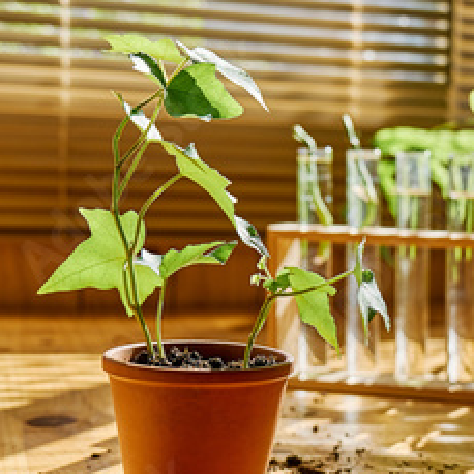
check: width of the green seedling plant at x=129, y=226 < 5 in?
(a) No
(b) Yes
a
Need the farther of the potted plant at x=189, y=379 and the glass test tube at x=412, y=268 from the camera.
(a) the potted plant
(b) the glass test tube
b
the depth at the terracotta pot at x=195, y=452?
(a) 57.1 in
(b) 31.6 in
b
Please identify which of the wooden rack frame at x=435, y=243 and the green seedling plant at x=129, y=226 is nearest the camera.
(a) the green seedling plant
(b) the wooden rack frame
a
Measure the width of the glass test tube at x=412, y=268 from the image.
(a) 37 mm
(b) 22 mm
b
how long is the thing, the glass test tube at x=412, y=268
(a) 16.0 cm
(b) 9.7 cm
a
